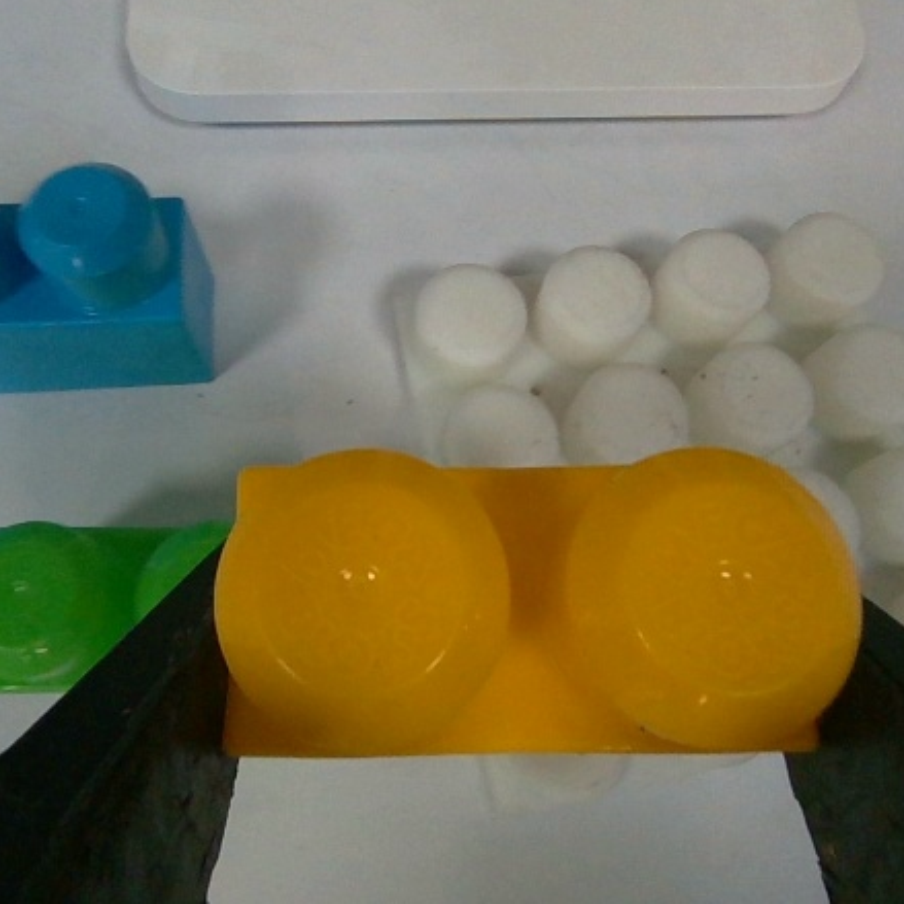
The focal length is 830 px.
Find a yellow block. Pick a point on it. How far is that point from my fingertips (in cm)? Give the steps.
Where the fingertips would meet: pixel (507, 571), depth ≈ 10.2 cm
Yellow block: pixel (540, 606), depth ≈ 8.4 cm
Forward = object depth - fingertip depth = 8.4 - 10.2 = -1.8 cm
Right of the fingertips ≈ 0.2 cm
Down from the fingertips ≈ 0.0 cm
Total distance = √(forward² + right² + down²) = √((-1.8)² + 0.2² + 0.0²) = 1.8 cm
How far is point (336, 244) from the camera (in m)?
0.232
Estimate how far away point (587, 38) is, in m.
0.242
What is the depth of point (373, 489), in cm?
7.4
